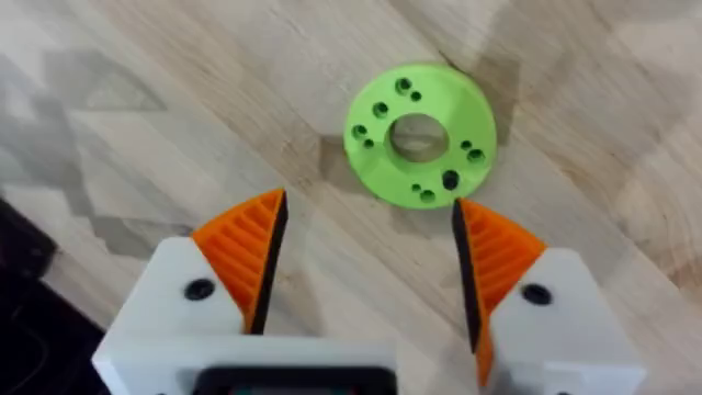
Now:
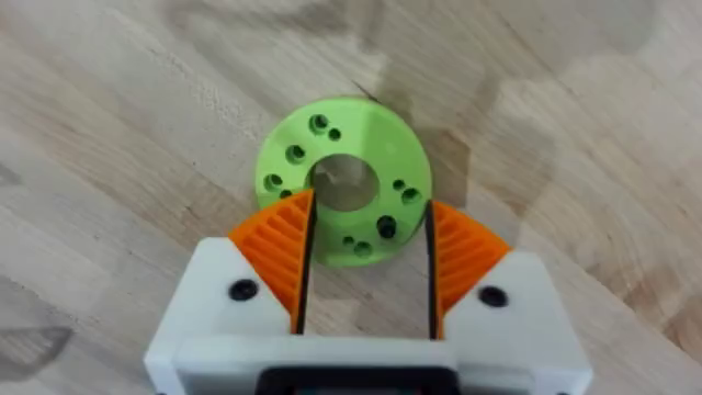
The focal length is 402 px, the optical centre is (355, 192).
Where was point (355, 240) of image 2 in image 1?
[422, 188]
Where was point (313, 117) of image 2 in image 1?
[398, 79]
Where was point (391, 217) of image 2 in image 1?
[455, 172]
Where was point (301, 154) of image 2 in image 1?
[385, 110]
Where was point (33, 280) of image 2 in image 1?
[170, 187]
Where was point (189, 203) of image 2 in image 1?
[289, 140]
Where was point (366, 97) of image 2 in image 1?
[447, 63]
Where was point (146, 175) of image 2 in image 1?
[259, 114]
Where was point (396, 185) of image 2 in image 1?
[464, 145]
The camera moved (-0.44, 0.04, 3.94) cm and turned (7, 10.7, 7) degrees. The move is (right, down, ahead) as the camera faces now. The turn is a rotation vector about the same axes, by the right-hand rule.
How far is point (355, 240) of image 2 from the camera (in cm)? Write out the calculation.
Same point in image 1: (422, 188)
Lens distortion: small
Corrected for the turn = (422, 188) rotated by (-7, -10.7, -7) degrees = (349, 234)
Shift in x = 349 - 355 = -6 px, too small to triangulate
Depth ~ 20.8 cm
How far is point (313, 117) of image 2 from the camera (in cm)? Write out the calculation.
Same point in image 1: (398, 79)
Lens distortion: small
Corrected for the turn = (398, 79) rotated by (-7, -10.7, -7) degrees = (312, 131)
Shift in y = 131 - 117 = 14 px
Pixels from centre = 131 - 192 = -61 px
Depth = (focal length * move down - pixels from centre * move ahead) / shift = (402 * 0.04 - (-61) * 3.94) / 14 = (16.08 - (-240.34)) / 14 = 256.42 / 14 = 18.3 cm
